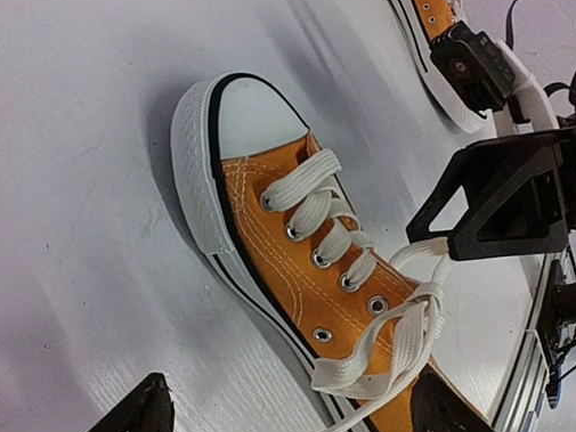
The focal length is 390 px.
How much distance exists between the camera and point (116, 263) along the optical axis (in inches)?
6.20

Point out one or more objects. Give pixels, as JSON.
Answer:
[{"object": "laces", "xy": [392, 339]}]

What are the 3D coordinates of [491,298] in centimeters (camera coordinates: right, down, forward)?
(21.9, 9.1, 37.6)

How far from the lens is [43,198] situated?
0.469 feet

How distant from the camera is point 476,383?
0.317 m

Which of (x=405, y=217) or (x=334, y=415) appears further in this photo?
(x=405, y=217)

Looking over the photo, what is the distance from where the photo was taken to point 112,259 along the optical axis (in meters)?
0.156

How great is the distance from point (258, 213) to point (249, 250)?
16mm

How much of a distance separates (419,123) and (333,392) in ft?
1.011

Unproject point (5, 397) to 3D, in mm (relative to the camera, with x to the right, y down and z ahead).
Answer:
(-109, 71, 111)

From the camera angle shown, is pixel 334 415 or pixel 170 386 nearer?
pixel 170 386

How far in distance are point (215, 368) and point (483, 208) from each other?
15.2cm

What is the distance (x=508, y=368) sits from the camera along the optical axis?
0.370m

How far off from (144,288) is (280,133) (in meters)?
0.094

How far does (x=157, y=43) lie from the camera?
0.654ft

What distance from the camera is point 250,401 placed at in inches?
7.01

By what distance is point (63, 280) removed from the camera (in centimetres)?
14.0
